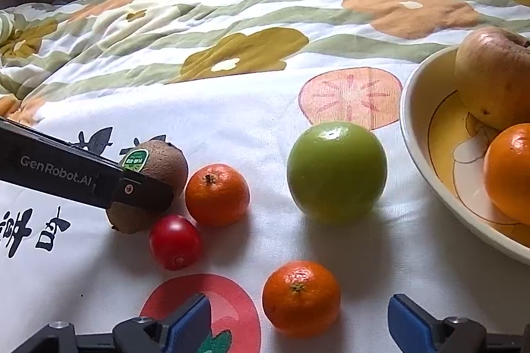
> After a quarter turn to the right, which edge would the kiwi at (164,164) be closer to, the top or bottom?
Top
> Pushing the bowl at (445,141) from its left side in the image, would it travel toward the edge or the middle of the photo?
The edge
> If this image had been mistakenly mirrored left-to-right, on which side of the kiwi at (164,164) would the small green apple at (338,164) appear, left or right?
Left
